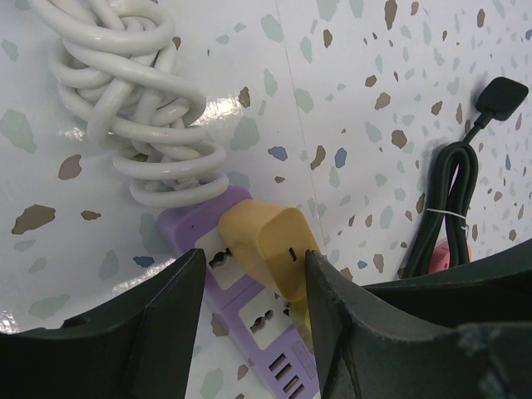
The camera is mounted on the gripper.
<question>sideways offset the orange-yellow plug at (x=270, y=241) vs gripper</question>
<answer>Right: 0.008 m</answer>
